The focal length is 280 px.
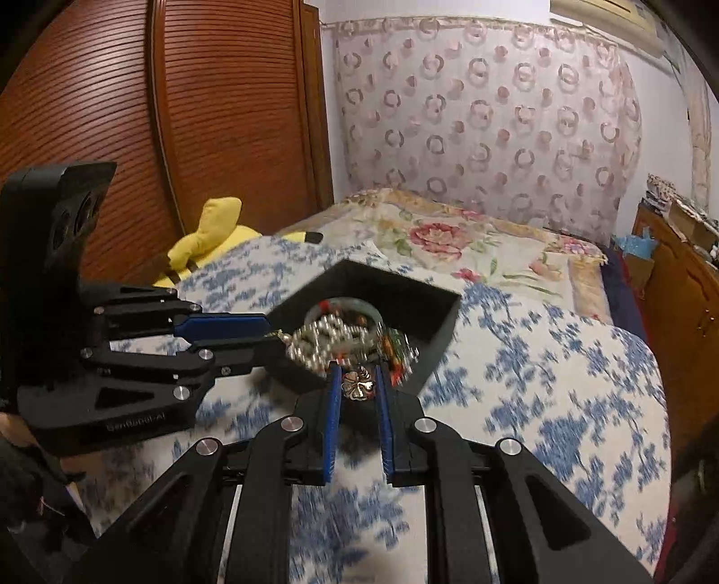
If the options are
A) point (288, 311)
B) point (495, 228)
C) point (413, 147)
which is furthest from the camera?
point (413, 147)

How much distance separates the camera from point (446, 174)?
1.815 meters

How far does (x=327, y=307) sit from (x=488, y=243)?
966mm

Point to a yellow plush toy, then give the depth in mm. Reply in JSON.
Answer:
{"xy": [211, 242], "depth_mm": 617}

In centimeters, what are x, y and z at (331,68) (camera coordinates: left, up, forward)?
(21.5, 188.8, 162.2)

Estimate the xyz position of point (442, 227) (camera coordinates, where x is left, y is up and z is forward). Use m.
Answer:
(-0.371, 0.333, 1.143)

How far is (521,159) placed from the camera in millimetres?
1468

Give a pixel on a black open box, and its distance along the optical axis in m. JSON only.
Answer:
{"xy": [431, 310], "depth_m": 0.242}

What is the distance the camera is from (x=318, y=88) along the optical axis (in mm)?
1607

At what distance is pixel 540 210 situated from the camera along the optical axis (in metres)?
1.592

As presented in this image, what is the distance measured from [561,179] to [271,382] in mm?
2078

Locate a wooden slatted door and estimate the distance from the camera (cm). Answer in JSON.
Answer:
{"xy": [180, 112], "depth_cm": 58.3}

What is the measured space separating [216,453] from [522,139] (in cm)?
208.7

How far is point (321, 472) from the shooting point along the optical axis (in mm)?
66

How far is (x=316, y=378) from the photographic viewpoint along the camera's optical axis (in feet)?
0.563

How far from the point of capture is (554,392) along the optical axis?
195mm

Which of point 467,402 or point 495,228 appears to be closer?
point 467,402

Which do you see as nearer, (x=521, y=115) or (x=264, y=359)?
(x=264, y=359)

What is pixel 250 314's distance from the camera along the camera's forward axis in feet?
0.532

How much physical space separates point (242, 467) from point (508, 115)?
6.864 feet
